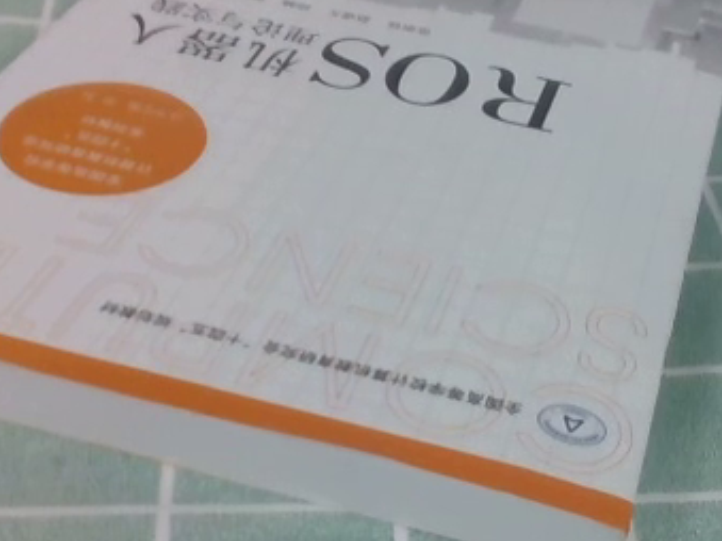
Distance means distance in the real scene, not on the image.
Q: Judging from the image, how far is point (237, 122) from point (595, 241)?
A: 0.102 meters
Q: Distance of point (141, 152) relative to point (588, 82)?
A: 0.130 meters
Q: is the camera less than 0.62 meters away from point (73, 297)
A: Yes
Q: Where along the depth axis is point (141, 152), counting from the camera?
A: 0.337 meters
